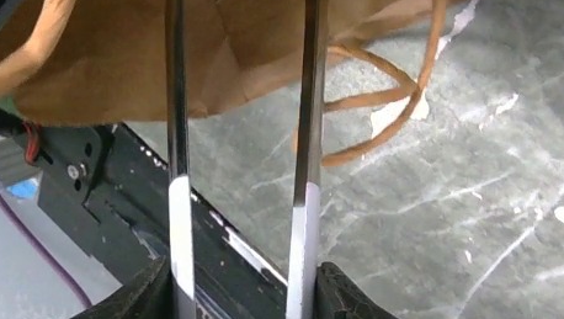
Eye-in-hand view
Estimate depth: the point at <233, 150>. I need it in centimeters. 30.8cm
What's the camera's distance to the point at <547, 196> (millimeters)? 226mm
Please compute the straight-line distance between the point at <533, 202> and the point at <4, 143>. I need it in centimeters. 38.7cm
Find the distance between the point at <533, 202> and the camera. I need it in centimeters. 22.9cm
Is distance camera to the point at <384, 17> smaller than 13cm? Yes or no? no
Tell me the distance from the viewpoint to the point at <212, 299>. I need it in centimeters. 35.3cm
